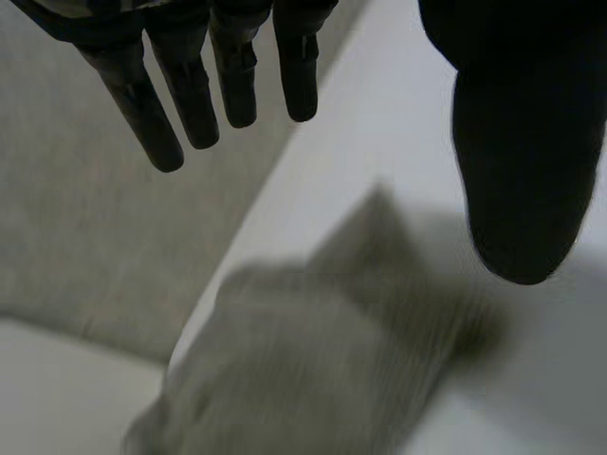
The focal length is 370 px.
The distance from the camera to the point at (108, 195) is 0.544 meters.
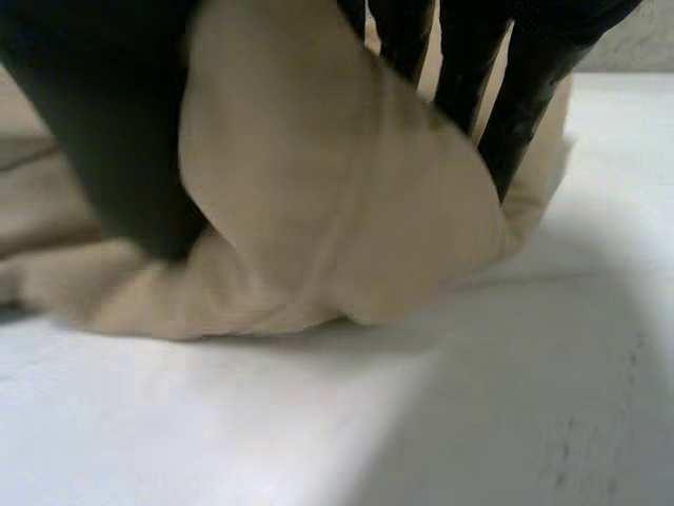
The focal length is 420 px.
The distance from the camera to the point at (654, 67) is 0.468 meters.
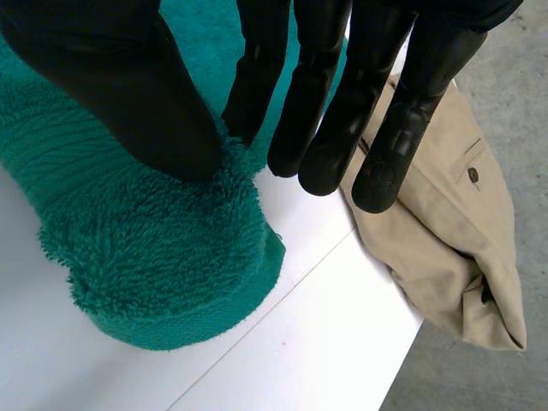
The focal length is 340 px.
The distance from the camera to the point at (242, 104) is 0.140 meters.
